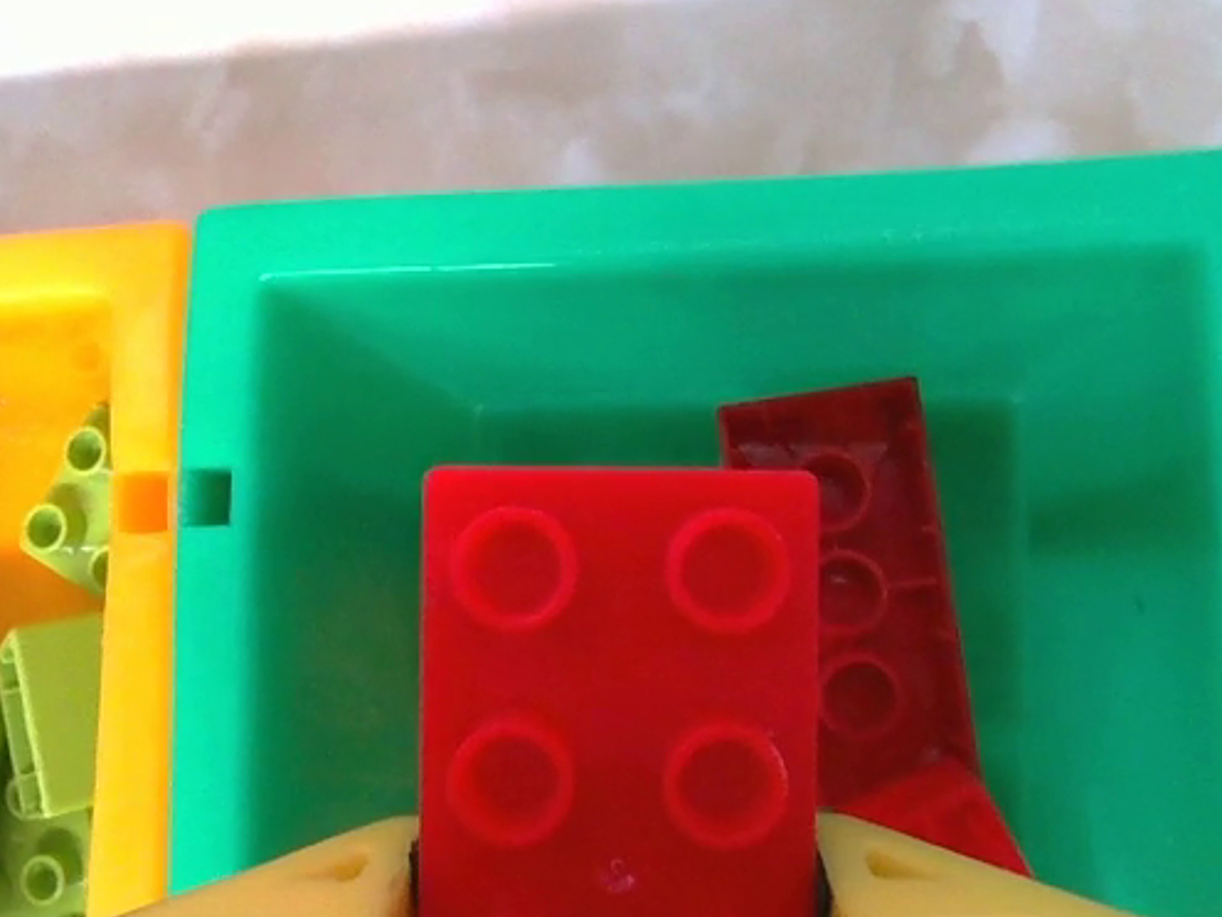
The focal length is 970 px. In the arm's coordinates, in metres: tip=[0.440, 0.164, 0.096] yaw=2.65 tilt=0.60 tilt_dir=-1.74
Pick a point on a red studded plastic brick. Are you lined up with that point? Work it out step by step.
Red studded plastic brick: pixel (617, 713)
Spot straight below the gripper: (617, 867)
Offset right in the picture: about 0.004 m
Offset up in the picture: about 0.017 m
Picture right, in the arm's axes = (cos(yaw), sin(yaw)) = (cos(2.65), sin(2.65)) = (-0.882, 0.472)
Picture up, in the arm's axes = (-sin(yaw), cos(yaw)) = (-0.472, -0.882)
Move = offset right * picture right + offset up * picture up = 0.004 * (-0.882, 0.472) + 0.017 * (-0.472, -0.882) = (-0.012, -0.013) m
Target = tip + move = (0.440, 0.164) + (-0.012, -0.013) = (0.428, 0.151) m
Distance to move = sqrt((-0.012)^2 + (-0.013)^2) = 0.018 m
Lined up (within 0.02 m)? 0.018 < 0.02, so yes
